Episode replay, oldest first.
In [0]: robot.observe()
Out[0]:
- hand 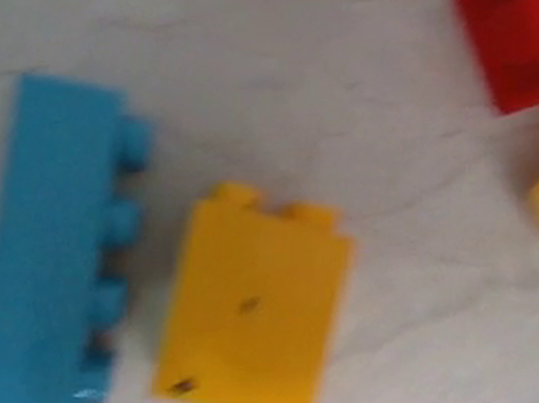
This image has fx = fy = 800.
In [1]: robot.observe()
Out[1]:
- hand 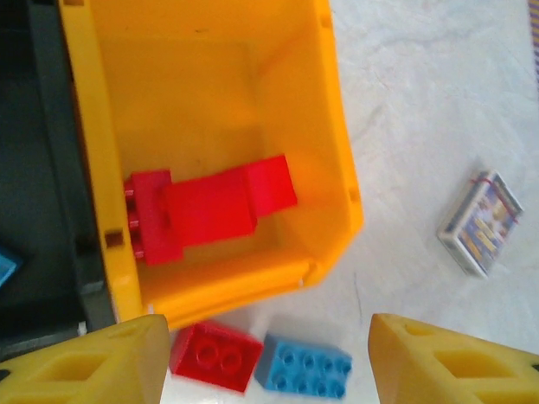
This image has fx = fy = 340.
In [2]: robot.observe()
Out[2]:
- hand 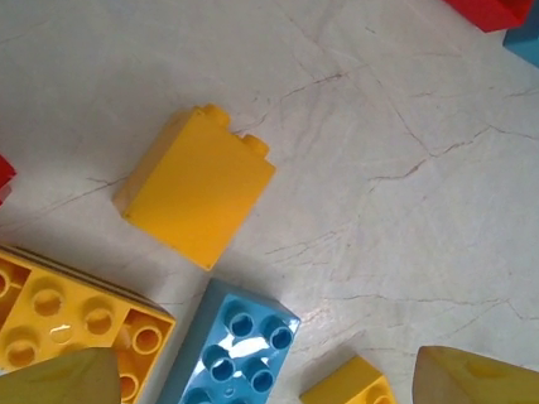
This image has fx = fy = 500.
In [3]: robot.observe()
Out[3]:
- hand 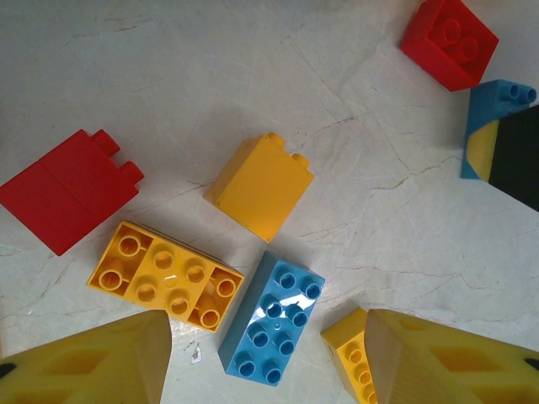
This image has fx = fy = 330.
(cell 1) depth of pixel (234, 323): 8.9 inches
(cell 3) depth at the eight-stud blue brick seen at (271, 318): 6.5 inches
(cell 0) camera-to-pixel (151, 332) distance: 7.0 inches
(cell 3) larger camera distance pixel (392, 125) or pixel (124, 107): pixel (392, 125)
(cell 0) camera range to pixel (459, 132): 7.4 inches
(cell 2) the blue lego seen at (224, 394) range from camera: 6.8 inches
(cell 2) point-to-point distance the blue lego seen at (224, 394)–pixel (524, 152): 7.0 inches
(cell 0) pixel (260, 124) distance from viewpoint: 7.2 inches
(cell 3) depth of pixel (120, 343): 2.8 inches
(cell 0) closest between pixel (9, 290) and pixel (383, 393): pixel (9, 290)
